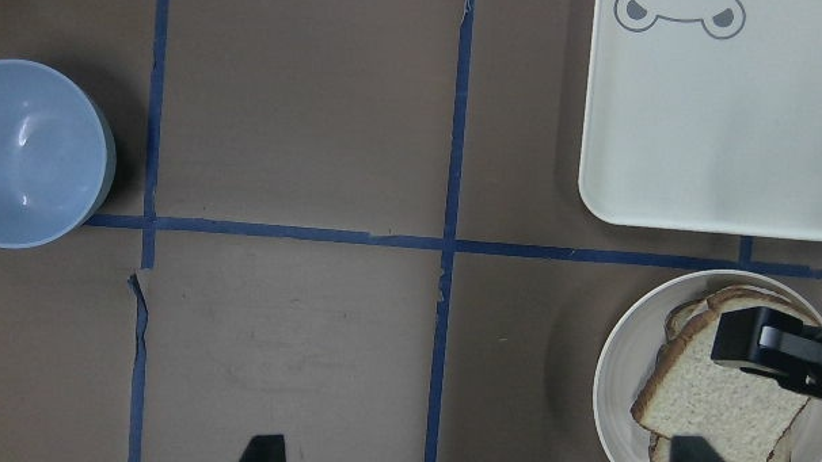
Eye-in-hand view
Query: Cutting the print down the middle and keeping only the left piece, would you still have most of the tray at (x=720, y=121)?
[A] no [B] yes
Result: A
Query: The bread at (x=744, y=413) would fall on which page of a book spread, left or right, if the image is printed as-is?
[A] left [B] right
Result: B
